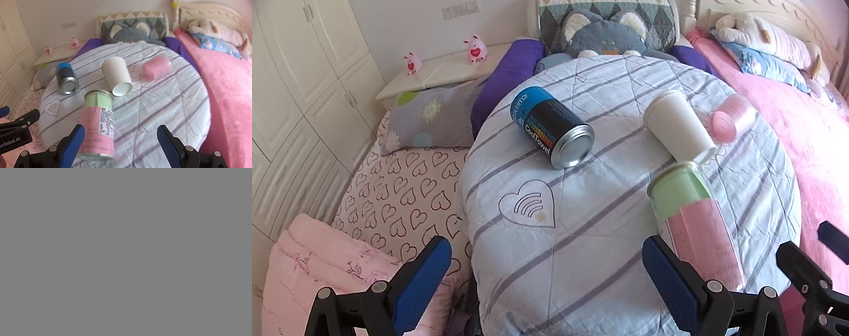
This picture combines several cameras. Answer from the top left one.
the white paper cup located at [118, 78] len (inches)	4.3
the white paper cup located at [118, 78] width across (inches)	2.4
the white paper cup located at [118, 78] depth (from camera) (inches)	10.3
